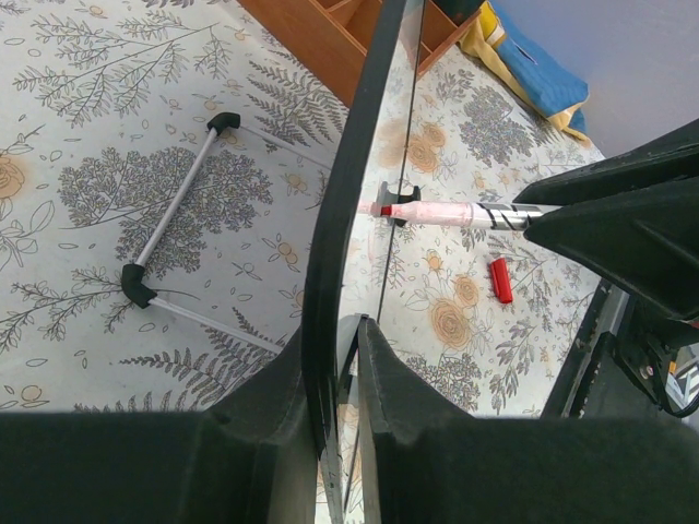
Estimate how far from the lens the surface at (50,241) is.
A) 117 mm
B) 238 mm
B
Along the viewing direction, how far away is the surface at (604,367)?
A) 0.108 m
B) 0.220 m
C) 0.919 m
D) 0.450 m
D
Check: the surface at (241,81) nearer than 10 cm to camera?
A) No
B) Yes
A
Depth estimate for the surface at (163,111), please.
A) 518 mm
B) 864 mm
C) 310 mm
C
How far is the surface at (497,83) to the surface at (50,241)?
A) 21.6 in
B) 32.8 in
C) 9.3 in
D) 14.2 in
A
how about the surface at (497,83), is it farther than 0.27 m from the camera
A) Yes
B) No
A
